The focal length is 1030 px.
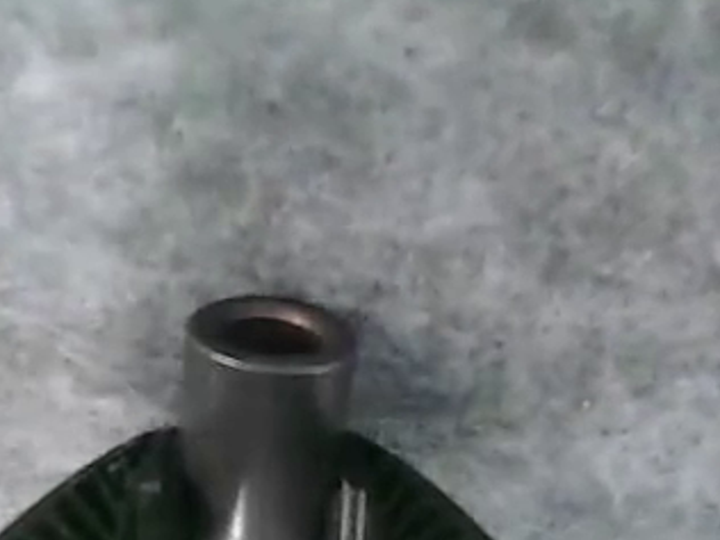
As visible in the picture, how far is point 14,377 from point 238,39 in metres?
0.050

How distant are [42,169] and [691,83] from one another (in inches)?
2.67

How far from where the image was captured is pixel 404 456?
130 mm

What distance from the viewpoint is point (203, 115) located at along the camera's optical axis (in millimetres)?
107

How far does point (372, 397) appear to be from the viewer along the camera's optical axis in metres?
0.125

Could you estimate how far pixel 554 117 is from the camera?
109mm

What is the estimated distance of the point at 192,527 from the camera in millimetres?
114

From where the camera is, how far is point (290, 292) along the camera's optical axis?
0.386ft

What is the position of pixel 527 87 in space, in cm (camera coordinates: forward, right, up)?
(10.7, 1.7, 1.9)

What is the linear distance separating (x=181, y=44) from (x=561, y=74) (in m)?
0.038

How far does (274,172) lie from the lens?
11.1cm

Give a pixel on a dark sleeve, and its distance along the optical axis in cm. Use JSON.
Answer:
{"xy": [265, 399], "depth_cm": 10.3}

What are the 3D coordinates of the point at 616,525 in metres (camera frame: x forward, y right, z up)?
(0.135, 0.033, -0.033)

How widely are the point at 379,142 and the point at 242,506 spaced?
0.042m

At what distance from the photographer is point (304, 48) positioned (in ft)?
0.342
